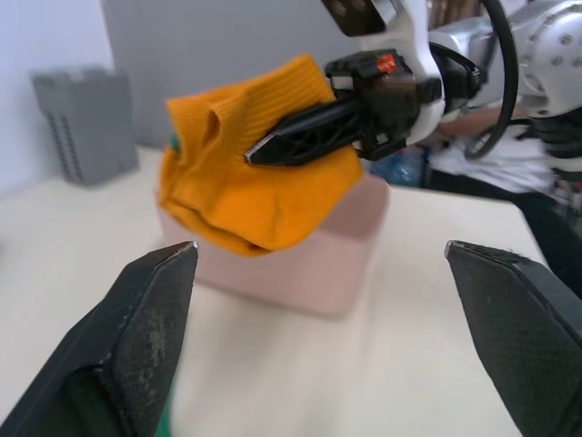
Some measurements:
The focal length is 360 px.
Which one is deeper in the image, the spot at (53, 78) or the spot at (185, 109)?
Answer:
I think the spot at (53, 78).
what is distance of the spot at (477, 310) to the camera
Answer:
I'd estimate 8.5 centimetres.
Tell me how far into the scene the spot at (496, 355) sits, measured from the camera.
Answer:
Estimated at 7.8 centimetres.
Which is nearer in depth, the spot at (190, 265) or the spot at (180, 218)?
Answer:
The spot at (190, 265).
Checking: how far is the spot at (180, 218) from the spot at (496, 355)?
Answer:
Around 13.3 centimetres, point to point.
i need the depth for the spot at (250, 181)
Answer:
Close to 18.0 centimetres.
